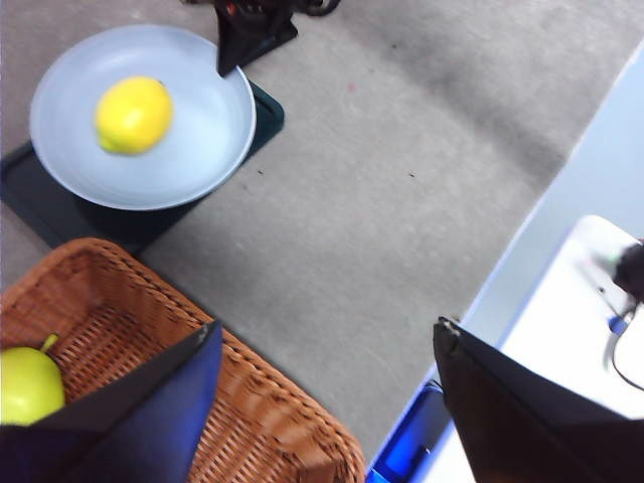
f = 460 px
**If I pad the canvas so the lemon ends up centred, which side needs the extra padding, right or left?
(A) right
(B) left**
B

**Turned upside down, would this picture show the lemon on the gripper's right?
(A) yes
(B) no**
A

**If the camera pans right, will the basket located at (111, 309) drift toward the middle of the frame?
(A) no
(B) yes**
A

